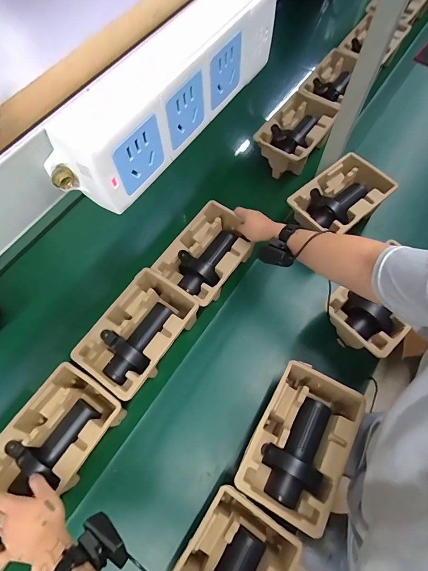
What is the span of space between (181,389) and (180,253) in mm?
351

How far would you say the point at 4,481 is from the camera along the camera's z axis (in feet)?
1.772

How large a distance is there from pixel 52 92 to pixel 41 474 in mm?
577

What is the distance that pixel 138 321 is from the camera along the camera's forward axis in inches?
25.82

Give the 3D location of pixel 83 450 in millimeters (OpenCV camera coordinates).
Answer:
(-219, 276, 536)

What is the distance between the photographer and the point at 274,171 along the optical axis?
874mm

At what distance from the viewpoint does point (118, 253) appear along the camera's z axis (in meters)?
1.422

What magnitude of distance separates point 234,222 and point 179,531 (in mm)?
697

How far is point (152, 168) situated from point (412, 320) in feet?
1.195

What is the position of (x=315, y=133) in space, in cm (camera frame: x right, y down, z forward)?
(25.3, -37.9, 80.0)

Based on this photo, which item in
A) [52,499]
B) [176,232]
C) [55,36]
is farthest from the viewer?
[176,232]

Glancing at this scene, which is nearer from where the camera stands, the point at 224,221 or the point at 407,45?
the point at 224,221

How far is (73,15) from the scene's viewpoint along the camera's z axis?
285 mm

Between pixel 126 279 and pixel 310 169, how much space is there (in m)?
0.929

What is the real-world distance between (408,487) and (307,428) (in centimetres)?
27.9

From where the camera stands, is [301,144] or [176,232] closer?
[301,144]

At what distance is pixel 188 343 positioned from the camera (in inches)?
29.70

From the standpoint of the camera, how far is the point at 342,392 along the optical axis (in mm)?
567

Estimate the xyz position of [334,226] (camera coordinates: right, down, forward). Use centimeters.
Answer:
(26.1, -12.7, 69.2)

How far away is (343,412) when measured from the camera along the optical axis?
1.950 feet

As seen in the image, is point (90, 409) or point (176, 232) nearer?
point (90, 409)

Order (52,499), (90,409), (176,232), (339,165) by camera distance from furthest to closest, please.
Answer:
(176,232) → (339,165) → (90,409) → (52,499)

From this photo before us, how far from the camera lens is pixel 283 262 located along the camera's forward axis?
1.847 ft
